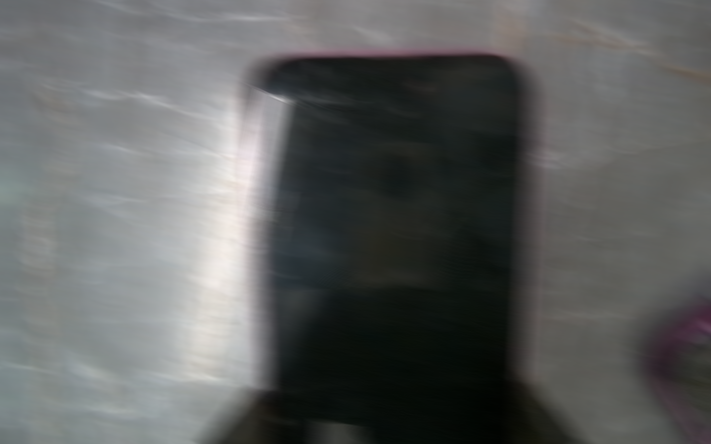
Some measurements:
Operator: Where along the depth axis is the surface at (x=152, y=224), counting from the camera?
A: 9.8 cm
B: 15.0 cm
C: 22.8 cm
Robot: A: 9.8 cm
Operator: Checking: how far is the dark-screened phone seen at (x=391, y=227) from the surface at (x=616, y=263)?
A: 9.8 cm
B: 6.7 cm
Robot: B: 6.7 cm
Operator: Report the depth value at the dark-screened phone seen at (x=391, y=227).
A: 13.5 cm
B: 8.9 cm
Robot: B: 8.9 cm
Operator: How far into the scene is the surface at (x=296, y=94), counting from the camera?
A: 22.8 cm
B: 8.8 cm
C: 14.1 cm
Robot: B: 8.8 cm
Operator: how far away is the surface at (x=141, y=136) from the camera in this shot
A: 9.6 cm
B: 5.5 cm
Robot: A: 9.6 cm
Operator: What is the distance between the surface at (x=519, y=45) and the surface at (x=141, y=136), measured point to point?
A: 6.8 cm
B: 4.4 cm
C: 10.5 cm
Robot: C: 10.5 cm
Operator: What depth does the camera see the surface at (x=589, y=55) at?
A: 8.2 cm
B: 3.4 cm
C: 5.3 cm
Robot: A: 8.2 cm
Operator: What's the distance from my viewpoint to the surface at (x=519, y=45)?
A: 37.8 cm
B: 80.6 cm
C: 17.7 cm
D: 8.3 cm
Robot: D: 8.3 cm
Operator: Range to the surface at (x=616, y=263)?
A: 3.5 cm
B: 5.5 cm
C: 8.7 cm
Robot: C: 8.7 cm
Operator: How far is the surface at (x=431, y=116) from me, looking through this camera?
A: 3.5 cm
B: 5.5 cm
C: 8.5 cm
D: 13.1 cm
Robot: C: 8.5 cm
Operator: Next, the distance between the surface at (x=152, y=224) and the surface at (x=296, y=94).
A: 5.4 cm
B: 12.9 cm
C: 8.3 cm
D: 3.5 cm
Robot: A: 5.4 cm
